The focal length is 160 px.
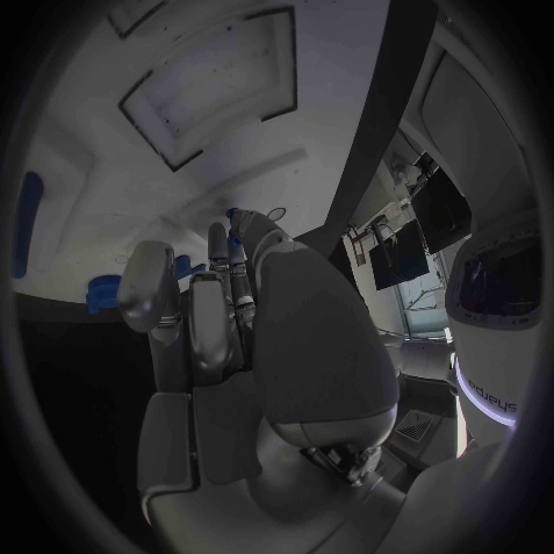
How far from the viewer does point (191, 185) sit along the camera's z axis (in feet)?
0.302

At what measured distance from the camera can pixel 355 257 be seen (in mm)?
2405

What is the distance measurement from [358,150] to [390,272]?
1322mm

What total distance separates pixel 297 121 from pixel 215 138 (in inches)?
2.09

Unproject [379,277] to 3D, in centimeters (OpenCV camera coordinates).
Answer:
(92.4, 0.0, 123.9)

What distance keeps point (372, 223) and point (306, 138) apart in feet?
4.393

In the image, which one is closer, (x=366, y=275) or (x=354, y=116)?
(x=354, y=116)

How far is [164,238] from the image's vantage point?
0.120m

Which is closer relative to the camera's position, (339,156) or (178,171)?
(178,171)

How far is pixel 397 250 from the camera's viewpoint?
1034 mm

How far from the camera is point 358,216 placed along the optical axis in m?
1.146

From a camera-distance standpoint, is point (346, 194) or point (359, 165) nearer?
point (359, 165)

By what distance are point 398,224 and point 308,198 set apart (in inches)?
49.71

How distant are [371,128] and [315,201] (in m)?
0.093

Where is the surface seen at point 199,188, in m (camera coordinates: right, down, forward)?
(-0.056, -0.052, 0.098)

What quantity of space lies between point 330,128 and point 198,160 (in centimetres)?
9.4

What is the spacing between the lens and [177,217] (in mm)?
110

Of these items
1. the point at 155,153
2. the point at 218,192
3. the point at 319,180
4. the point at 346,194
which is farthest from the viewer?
the point at 346,194

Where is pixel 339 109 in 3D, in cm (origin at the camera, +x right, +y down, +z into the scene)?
(4.3, -9.1, 7.8)

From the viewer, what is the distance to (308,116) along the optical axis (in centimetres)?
7.8

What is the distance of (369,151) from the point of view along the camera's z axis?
12.8cm

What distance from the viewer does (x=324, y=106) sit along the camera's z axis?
0.073 m

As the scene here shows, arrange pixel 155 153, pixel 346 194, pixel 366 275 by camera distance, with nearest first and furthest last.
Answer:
pixel 155 153
pixel 346 194
pixel 366 275
